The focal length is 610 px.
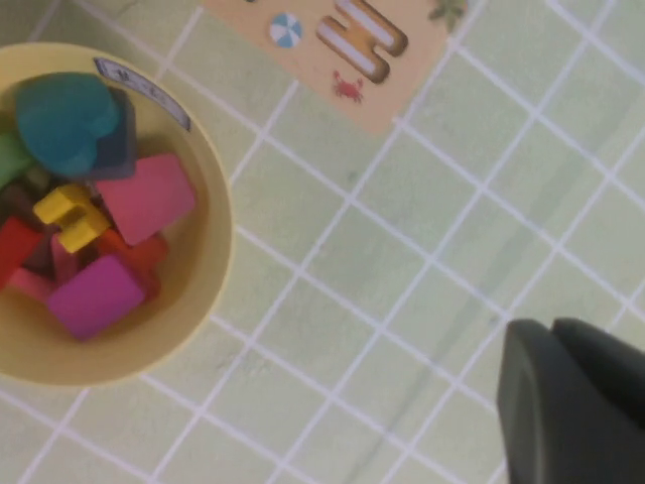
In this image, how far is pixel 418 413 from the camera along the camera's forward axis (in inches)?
11.91

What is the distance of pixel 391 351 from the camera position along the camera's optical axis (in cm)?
29.5

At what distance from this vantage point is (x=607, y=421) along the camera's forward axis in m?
0.077

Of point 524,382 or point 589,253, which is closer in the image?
point 524,382

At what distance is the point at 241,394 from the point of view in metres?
0.291

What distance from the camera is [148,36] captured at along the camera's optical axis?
0.855 ft

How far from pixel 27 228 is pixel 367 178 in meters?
0.144

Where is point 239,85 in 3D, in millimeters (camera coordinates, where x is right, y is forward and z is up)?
(-33, 268, 72)

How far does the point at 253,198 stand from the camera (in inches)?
10.87

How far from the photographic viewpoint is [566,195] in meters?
0.291

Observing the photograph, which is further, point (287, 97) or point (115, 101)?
point (287, 97)

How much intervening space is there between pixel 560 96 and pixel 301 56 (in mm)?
120

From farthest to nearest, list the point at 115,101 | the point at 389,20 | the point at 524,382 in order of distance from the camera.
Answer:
the point at 389,20 > the point at 115,101 > the point at 524,382

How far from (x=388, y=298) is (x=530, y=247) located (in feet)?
0.238

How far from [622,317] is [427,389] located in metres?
0.103

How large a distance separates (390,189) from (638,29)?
0.135 m

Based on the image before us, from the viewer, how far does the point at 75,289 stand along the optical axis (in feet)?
0.810

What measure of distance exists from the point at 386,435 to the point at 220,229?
13.6 centimetres

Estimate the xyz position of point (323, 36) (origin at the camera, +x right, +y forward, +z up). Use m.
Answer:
(0.004, 0.267, 0.093)

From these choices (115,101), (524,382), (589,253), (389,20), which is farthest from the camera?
(589,253)

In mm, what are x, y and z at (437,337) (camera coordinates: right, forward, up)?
(60, 296, -43)

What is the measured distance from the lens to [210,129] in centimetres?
26.9

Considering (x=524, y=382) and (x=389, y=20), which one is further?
(x=389, y=20)
